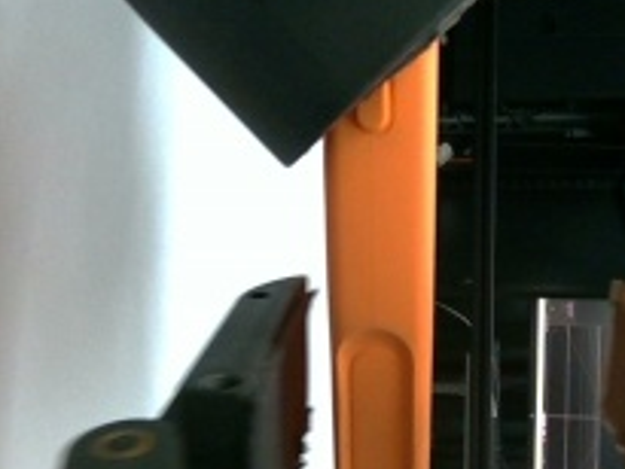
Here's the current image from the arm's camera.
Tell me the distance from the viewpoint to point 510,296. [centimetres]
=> Somewhere near 146.0 centimetres.
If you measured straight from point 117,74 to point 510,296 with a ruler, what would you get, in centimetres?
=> I get 136.9 centimetres.
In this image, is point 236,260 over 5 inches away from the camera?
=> Yes.
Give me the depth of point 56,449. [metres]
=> Somewhere near 0.171 metres.
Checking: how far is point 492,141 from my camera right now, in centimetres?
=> I'd estimate 106.1 centimetres.
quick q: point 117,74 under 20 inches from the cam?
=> Yes.
